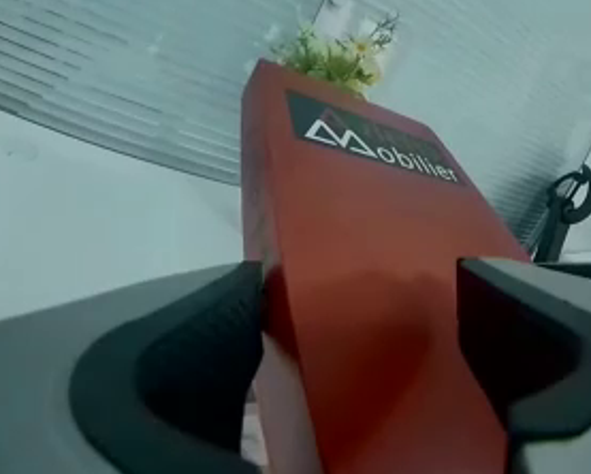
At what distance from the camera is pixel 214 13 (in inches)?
15.90

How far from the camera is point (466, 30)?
1.609 ft

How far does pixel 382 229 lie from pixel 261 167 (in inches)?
1.90

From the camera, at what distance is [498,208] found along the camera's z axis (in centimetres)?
86.8

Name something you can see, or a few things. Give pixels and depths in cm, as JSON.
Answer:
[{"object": "cover", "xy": [361, 272], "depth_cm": 10.5}]

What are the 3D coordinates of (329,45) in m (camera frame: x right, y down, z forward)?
(0.034, -0.209, 0.312)

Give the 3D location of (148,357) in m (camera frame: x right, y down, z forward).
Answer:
(-0.025, 0.022, 0.057)

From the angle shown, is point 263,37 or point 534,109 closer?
point 263,37

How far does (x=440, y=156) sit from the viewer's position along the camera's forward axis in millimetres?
140

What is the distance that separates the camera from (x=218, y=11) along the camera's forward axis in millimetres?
402

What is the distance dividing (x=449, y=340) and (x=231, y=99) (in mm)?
498

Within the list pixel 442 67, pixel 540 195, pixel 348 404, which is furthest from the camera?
pixel 540 195

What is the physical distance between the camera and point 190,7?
391 millimetres

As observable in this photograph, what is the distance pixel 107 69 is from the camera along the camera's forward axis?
1.398ft

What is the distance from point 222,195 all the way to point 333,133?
17.75 inches

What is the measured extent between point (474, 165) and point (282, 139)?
2.557ft

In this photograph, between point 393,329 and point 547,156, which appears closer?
point 393,329

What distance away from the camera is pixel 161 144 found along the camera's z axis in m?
0.524
